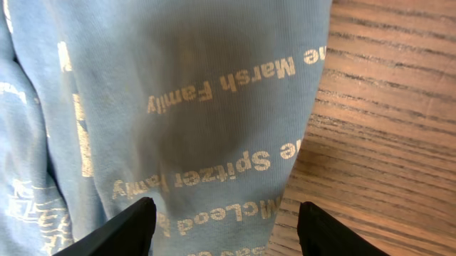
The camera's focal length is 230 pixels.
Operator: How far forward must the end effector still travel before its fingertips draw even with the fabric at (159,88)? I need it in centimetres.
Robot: 2.6 centimetres
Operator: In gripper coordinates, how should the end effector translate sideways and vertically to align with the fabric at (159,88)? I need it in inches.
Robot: left by 1.1 inches; up by 1.7 inches
